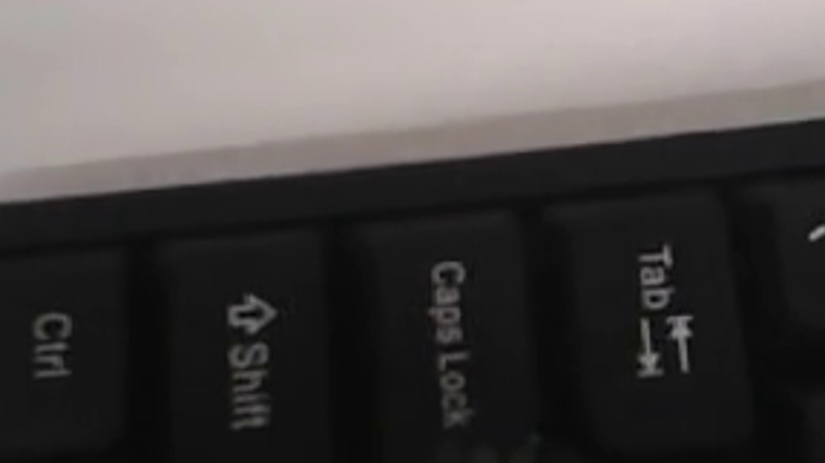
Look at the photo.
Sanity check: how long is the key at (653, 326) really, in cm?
Around 2.3 centimetres, longest side.

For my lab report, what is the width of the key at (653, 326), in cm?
I'd estimate 1.5 centimetres.

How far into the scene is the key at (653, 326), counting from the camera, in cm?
About 12.7 centimetres from the camera.

